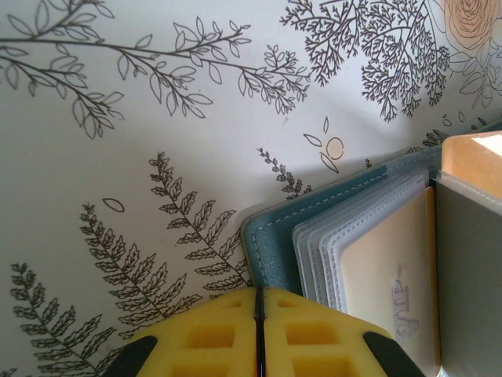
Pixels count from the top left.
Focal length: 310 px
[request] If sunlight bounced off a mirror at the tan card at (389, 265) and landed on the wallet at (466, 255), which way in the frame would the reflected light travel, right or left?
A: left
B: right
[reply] B
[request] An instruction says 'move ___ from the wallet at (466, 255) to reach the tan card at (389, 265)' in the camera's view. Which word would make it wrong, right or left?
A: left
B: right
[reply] B
